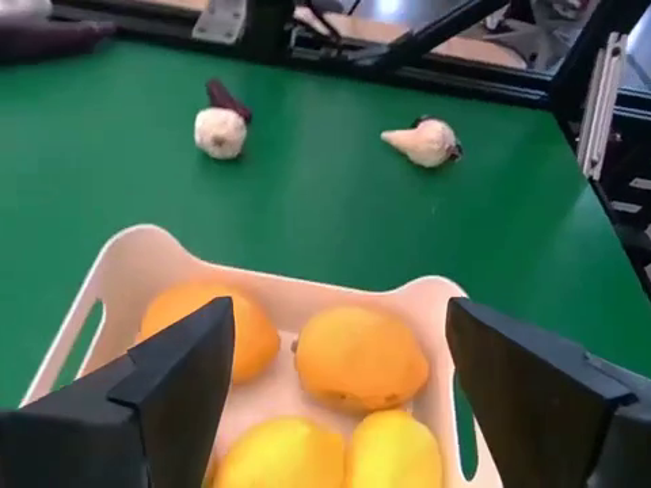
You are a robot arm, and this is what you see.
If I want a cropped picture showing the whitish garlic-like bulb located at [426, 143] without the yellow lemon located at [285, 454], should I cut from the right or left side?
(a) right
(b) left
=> (b)
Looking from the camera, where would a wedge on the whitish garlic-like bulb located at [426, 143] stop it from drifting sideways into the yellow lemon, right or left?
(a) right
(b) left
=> (b)
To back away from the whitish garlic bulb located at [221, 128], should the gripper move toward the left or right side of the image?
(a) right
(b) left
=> (a)
